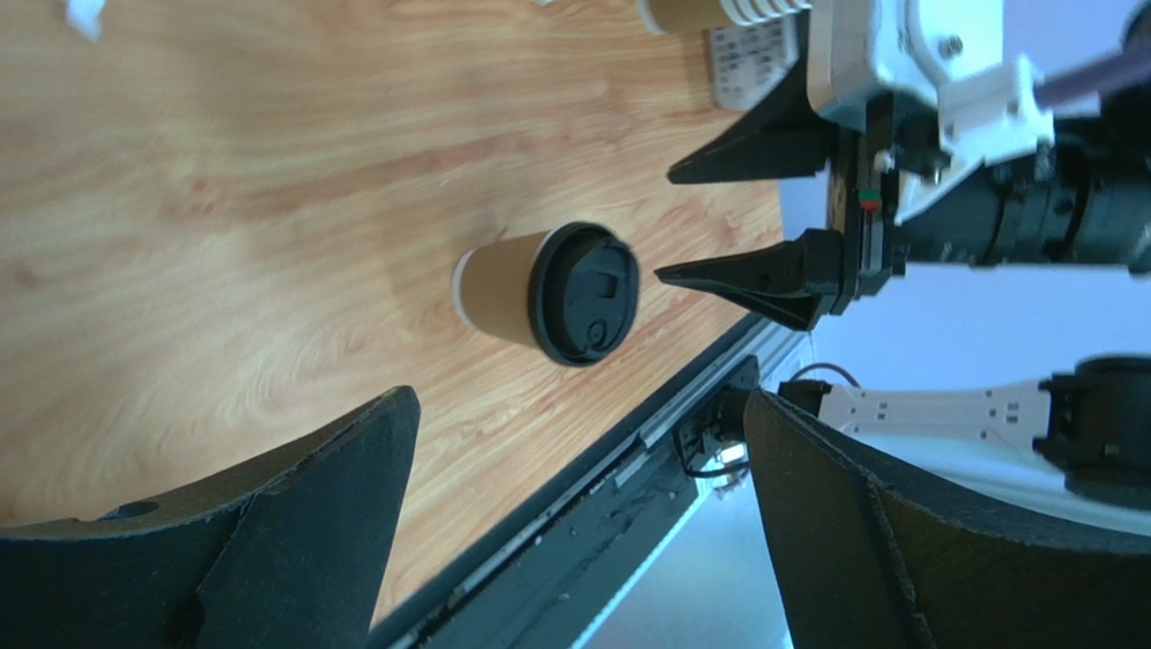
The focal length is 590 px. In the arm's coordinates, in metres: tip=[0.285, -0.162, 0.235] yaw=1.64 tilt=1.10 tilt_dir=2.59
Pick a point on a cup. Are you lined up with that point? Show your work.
Cup: at (545, 287)
Going straight down, the gripper lands at: (247, 341)
Offset right in the image ≈ 0.124 m
Offset up in the image ≈ 0.030 m
Image right, in the arm's axes = (cos(yaw), sin(yaw)) = (cos(1.64), sin(1.64)) = (-0.069, 0.998)
Image up, in the arm's axes = (-sin(yaw), cos(yaw)) = (-0.998, -0.069)
Move = offset right × image right + offset up × image up = 0.124 × (-0.069, 0.998) + 0.030 × (-0.998, -0.069) = (-0.038, 0.122) m
New position = tip + move = (0.285, -0.162) + (-0.038, 0.122) = (0.247, -0.040) m
Distance to move = √((-0.038)² + 0.122²) = 0.128 m
Lined up (within 0.02 m)? 0.128 ≥ 0.02, so no
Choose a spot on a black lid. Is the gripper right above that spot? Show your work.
Black lid: at (585, 273)
Going straight down, the gripper lands at: (247, 341)
Offset right in the image ≈ 0.143 m
Offset up in the image ≈ 0.038 m
Image right, in the arm's axes = (cos(yaw), sin(yaw)) = (cos(1.64), sin(1.64)) = (-0.069, 0.998)
Image up, in the arm's axes = (-sin(yaw), cos(yaw)) = (-0.998, -0.069)
Move = offset right × image right + offset up × image up = 0.143 × (-0.069, 0.998) + 0.038 × (-0.998, -0.069) = (-0.048, 0.140) m
New position = tip + move = (0.285, -0.162) + (-0.048, 0.140) = (0.237, -0.022) m
Distance to move = √((-0.048)² + 0.140²) = 0.148 m
Lined up (within 0.02 m)? 0.148 ≥ 0.02, so no
